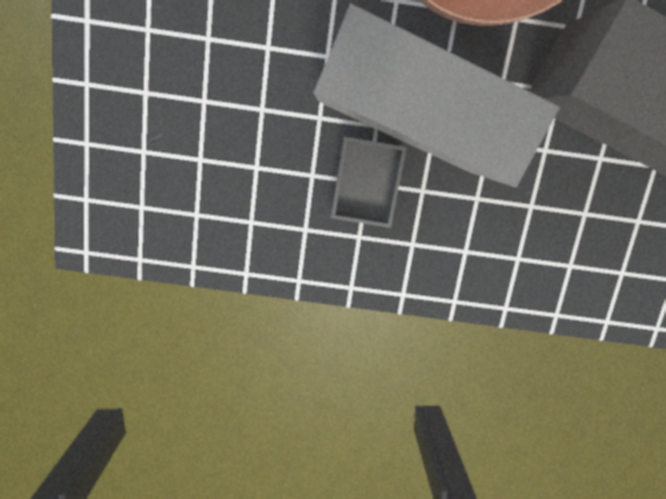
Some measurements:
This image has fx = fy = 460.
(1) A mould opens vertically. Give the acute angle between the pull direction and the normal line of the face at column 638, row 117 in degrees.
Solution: 0°
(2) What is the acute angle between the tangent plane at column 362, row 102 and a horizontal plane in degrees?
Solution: 0°
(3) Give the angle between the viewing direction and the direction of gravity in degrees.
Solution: 15°
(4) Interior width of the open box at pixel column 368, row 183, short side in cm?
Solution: 4.8 cm
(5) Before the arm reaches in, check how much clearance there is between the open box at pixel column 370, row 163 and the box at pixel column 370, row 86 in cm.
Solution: 0.4 cm
